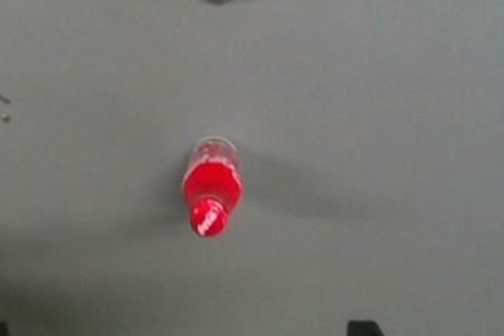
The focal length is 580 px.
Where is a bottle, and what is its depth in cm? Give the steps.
Position in the image: (211, 180)
Edge pixels: (181, 191), (240, 182)
Apparent size = √((240 - 181)² + (191 - 182)²) = 60 px
True size ≈ 5.0 cm
Depth = focal length × true size / apparent size = 580 × 5.0 / 60 = 48.3 cm
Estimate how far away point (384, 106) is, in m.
0.595
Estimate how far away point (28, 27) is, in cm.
58.6
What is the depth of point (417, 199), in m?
0.614
